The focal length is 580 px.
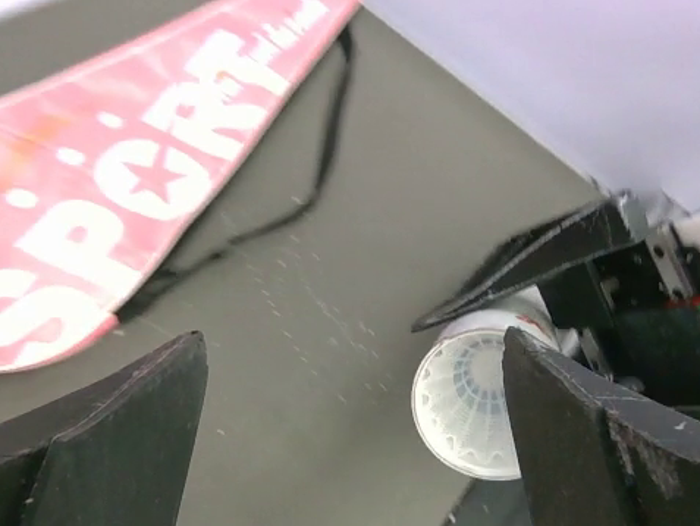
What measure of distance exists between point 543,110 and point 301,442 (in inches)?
22.63

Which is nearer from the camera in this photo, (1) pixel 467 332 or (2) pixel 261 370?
(1) pixel 467 332

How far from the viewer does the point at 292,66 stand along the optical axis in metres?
0.700

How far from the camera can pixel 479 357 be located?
0.810ft

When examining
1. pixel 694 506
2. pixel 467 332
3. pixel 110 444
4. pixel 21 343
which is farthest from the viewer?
pixel 21 343

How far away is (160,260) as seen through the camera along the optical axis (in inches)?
20.79

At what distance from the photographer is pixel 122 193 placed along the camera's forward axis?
1.814 feet

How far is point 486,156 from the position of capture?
73.4 centimetres

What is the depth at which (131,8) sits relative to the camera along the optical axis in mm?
703

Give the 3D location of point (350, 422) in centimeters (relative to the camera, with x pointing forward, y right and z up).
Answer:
(51.3, 0.0, -14.3)

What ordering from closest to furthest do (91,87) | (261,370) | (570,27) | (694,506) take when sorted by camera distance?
(694,506)
(261,370)
(91,87)
(570,27)

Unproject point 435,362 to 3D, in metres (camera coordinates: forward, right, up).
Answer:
(0.243, 0.036, -0.042)

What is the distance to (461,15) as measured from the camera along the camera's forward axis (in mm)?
796

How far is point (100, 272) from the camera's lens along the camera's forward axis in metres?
0.499

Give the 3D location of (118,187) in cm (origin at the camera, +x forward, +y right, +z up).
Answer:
(55.5, -22.5, 7.3)

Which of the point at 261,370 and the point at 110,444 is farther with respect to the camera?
the point at 261,370

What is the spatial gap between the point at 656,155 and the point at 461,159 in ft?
0.873

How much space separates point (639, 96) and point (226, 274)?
1.805ft

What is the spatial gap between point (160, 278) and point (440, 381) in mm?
356

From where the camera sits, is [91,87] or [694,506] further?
[91,87]

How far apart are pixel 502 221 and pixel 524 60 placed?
0.248 m

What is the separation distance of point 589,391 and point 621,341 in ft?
0.661

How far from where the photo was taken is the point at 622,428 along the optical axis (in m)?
0.083
